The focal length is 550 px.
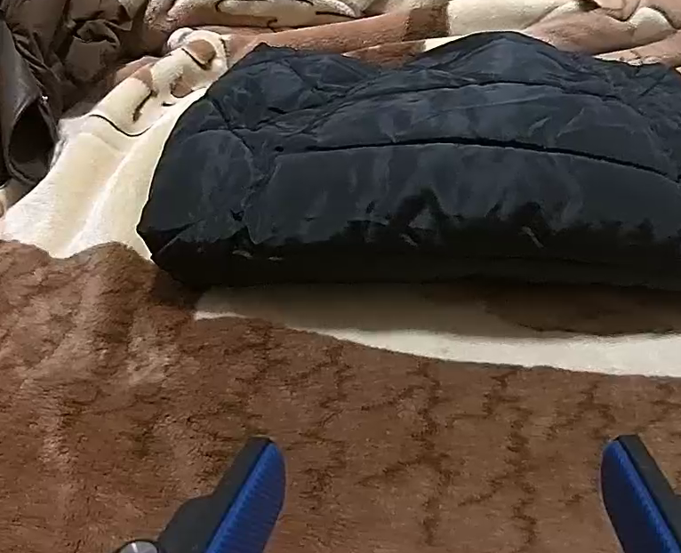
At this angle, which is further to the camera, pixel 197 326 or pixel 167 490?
pixel 197 326

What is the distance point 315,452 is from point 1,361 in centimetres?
26.2

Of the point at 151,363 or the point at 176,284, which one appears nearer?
the point at 151,363

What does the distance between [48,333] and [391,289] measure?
0.277 metres

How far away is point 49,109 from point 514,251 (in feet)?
1.772

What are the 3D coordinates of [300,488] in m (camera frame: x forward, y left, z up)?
(0.284, 0.025, -0.115)

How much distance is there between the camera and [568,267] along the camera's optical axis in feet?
1.140

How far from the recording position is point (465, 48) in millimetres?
456

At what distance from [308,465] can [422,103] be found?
264 millimetres

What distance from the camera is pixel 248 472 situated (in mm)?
103

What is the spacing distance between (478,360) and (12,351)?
0.357 metres

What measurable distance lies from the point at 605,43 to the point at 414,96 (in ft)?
1.546

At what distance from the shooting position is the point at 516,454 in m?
0.298

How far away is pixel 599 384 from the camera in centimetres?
33.1

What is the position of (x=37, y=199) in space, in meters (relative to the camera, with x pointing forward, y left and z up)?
(0.505, 0.319, 0.081)

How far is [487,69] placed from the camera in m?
0.412

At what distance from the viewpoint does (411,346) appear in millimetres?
370

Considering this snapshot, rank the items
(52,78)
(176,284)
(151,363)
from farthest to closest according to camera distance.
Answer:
1. (52,78)
2. (176,284)
3. (151,363)

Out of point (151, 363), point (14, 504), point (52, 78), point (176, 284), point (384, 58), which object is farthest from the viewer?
point (384, 58)

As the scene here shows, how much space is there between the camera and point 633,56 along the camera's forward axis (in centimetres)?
68.0

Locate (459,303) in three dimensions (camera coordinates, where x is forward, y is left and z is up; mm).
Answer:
(395, -87, -20)

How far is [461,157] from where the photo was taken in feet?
1.145

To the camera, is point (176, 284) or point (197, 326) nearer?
point (197, 326)
